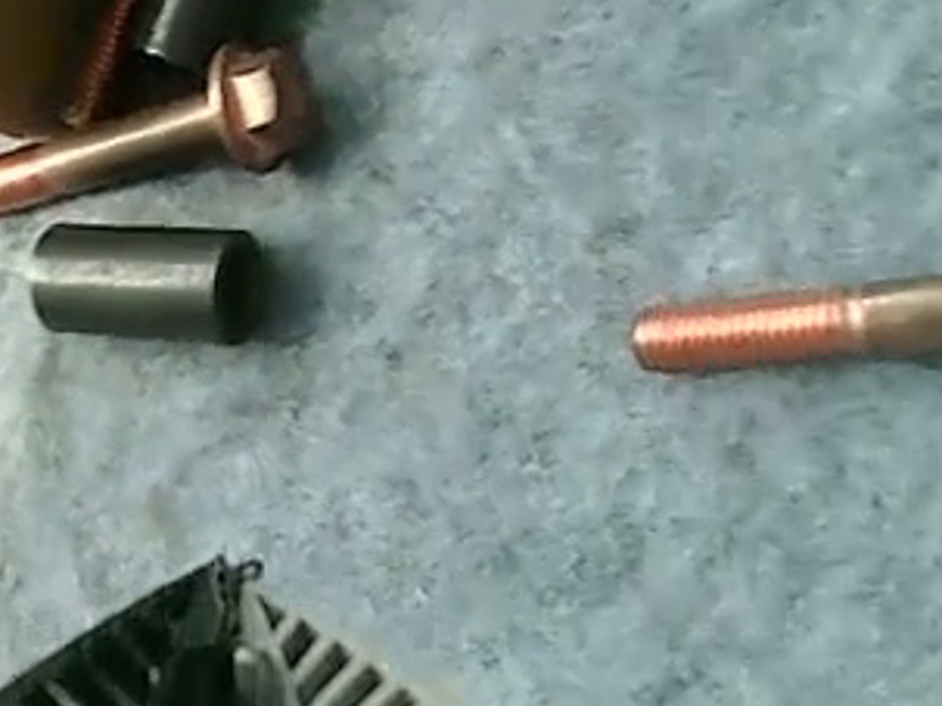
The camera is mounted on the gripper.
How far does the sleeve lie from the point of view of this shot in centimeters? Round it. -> 21
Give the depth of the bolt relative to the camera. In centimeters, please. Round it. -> 22
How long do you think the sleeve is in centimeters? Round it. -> 4
